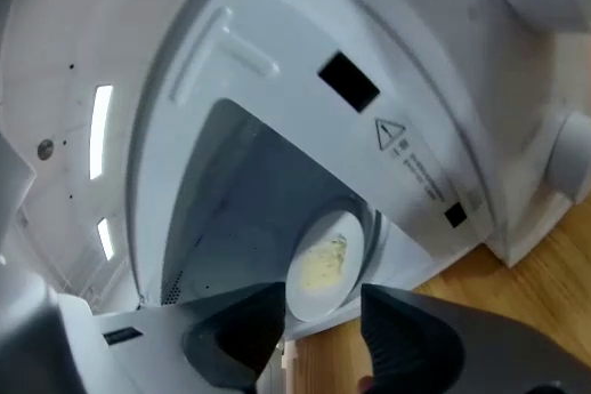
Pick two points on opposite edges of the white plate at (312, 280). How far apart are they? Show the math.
Physical size ≈ 15.7 cm
Edge pixels: (307, 321), (344, 210)
Size in pixels = √((344 - 307)² + (321 - 210)²) = 117 px
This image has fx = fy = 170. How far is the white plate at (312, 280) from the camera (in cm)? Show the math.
Depth = focal length × physical size / size in pixels = 170 × 15.7 / 117 = 22.8 cm
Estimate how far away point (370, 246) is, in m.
0.18
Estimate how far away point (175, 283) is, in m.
0.19
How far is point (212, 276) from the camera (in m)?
0.25
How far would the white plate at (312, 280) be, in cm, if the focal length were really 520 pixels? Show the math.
Depth = focal length × physical size / size in pixels = 520 × 15.7 / 117 = 69.8 cm
